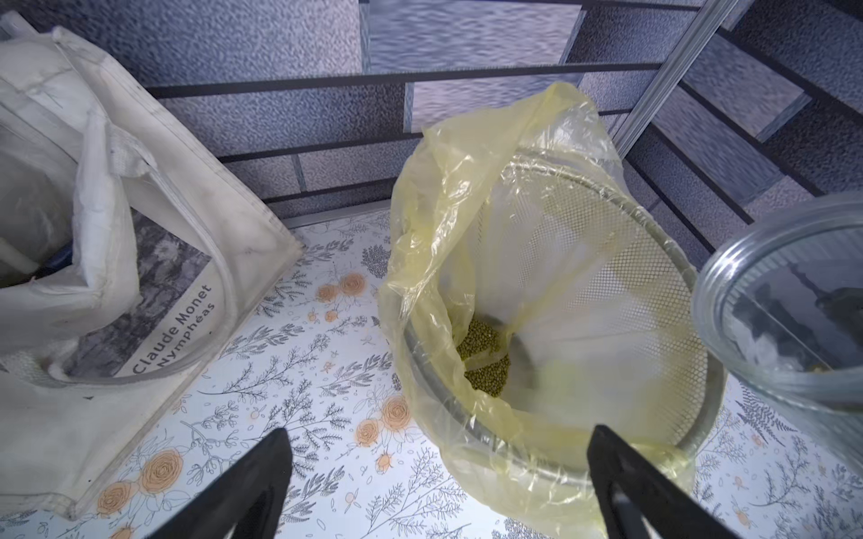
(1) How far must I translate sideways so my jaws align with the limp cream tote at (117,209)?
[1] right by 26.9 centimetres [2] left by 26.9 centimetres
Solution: 2
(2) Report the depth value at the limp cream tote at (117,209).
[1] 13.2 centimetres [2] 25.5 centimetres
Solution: 2
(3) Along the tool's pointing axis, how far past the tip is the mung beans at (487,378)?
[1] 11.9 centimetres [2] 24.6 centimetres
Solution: 2
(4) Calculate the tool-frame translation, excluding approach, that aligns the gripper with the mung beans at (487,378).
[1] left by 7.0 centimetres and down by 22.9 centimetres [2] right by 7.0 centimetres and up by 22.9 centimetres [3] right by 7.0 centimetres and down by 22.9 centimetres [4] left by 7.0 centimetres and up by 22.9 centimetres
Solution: 3
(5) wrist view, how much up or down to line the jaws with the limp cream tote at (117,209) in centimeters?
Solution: up by 1.4 centimetres
